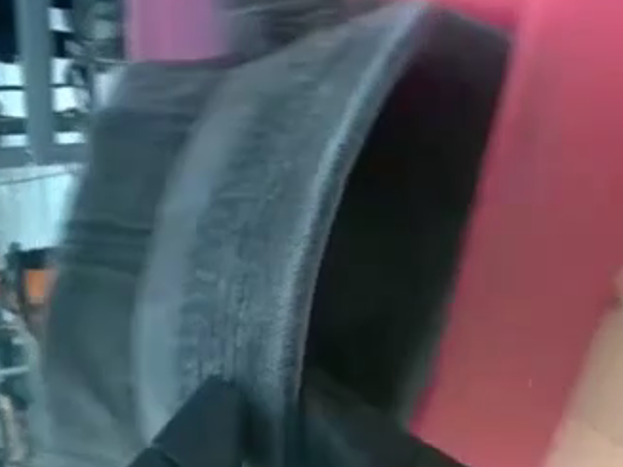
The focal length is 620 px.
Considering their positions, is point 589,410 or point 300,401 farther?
point 589,410

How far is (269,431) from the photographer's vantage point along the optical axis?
0.094m

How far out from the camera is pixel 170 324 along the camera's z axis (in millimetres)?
122

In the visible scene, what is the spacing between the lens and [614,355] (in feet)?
0.572

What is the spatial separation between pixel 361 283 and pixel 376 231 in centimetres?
1.3

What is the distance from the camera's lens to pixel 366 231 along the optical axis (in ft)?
0.490

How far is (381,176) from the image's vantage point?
15.1 cm

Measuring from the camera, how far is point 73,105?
2.564 meters

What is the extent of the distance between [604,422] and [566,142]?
0.083 m

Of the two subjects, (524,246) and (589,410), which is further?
(589,410)

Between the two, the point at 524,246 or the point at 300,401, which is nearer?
the point at 300,401

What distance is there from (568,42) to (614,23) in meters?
0.011

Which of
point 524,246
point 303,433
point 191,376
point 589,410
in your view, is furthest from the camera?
point 589,410

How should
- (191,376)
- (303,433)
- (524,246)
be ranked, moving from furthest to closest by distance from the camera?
(524,246)
(191,376)
(303,433)

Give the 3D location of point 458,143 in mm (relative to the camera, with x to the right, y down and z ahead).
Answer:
(33, -20, 152)

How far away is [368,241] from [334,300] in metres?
0.016

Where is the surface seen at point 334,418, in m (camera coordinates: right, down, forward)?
(0.003, 0.025, 0.084)

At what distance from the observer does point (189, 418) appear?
81 millimetres

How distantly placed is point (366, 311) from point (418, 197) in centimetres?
3.0

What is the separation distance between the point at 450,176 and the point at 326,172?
0.057m

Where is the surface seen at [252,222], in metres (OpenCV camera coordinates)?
(-0.011, -0.002, 0.113)

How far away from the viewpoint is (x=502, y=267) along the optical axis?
0.482 feet

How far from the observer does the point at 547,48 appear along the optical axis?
12.5 cm
